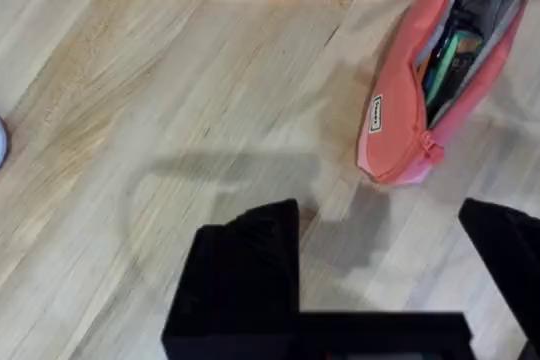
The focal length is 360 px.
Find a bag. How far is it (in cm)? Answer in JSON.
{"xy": [452, 45], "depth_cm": 39.3}
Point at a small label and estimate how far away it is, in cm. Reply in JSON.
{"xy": [376, 104], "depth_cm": 37.1}
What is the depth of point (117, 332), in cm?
36.8
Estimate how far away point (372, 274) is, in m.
0.403
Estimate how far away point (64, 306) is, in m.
0.363
